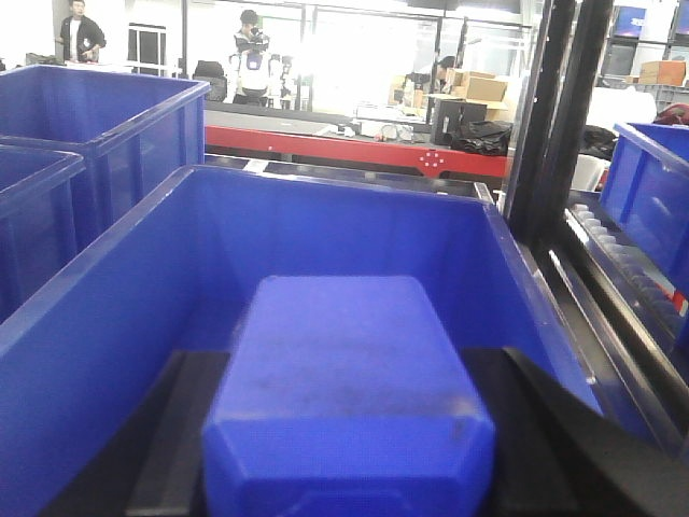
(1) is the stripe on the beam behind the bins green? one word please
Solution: red
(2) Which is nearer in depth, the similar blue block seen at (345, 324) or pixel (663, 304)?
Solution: the similar blue block seen at (345, 324)
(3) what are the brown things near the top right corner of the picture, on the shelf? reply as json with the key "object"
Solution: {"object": "cardboard boxes"}
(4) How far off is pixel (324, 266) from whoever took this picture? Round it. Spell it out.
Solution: twenty-five inches
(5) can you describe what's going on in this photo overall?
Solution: a gripper is holding a block, out of focus and close to the camera, over a big open blue bin. more blue bins sit to the left and right, with what looks like a roller track on the right. behind them are a few people, some cardboard boxes and large windows.
